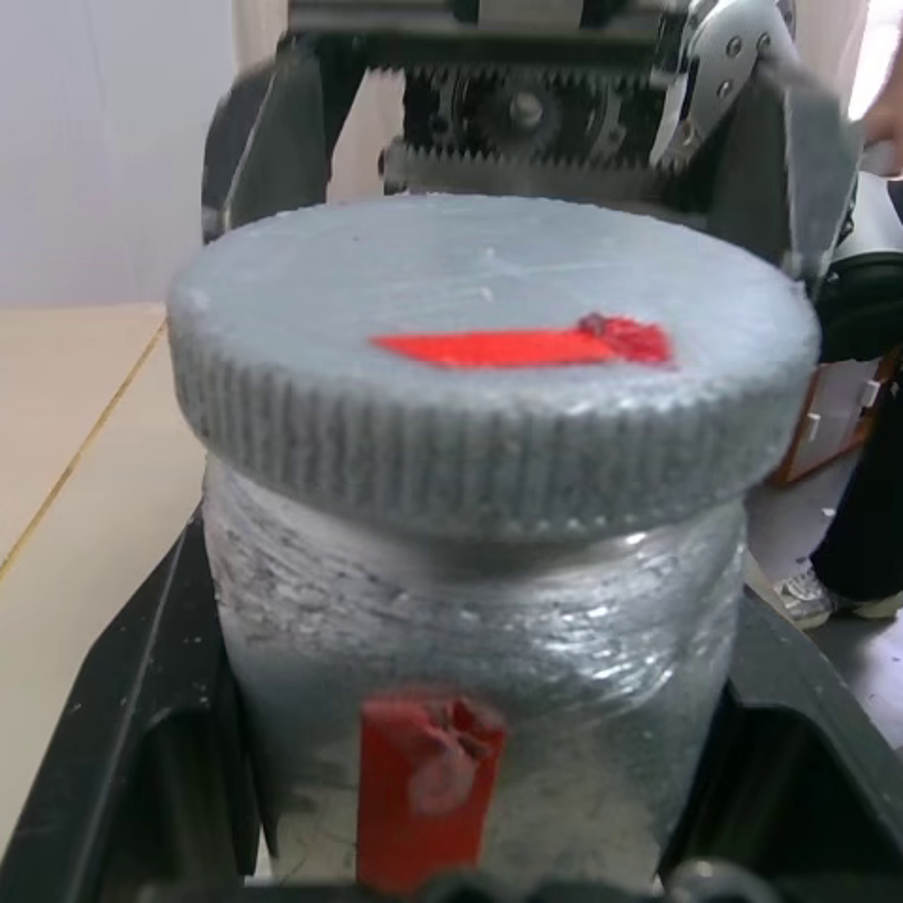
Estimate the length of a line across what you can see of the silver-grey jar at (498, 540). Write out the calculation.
Real size ≈ 4.2 cm
Endpoints: (208, 535), (742, 546)
Apparent size = √((742 - 208)² + (546 - 535)²) = 534 px
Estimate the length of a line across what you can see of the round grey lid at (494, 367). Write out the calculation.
Real size ≈ 4.7 cm
Endpoints: (171, 357), (805, 378)
Apparent size = √((805 - 171)² + (378 - 357)²) = 634 px
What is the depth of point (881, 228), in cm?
27.9
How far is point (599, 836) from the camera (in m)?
0.06
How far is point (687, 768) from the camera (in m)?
0.06
